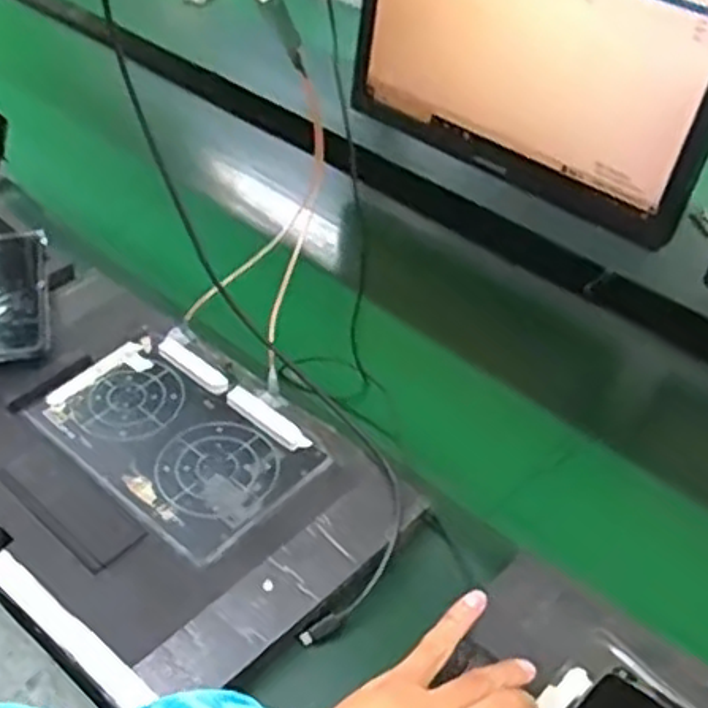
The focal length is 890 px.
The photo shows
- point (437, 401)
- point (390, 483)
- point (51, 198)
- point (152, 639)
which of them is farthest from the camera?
point (51, 198)

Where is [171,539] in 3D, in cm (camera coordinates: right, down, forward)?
(-12.2, 12.4, 57.7)

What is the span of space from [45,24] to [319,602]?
1.792ft

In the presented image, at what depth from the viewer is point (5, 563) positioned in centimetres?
55.2

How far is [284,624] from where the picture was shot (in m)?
0.55

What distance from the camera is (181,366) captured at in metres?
0.68

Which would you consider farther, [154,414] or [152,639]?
[154,414]

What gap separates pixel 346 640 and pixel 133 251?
22.43 inches

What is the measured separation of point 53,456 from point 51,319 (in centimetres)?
13.2

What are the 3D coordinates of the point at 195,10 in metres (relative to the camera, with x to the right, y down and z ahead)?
(-0.206, -0.425, 1.188)

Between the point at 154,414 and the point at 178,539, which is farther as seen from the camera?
the point at 154,414

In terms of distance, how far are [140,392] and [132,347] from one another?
1.75 inches

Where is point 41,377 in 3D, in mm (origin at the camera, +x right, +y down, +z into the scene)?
(-235, 18, 652)

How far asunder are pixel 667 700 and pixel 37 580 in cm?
40.0

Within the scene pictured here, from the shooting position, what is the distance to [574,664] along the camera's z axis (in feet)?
1.78

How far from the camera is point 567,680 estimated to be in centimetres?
53.2

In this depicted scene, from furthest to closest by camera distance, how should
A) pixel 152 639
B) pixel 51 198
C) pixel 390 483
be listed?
pixel 51 198, pixel 390 483, pixel 152 639

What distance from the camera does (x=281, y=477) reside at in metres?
0.62

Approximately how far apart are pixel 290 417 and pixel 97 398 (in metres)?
0.15

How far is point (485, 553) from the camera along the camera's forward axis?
2.102 feet

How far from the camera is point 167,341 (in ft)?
2.28

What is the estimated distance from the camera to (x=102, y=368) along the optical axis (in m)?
0.67
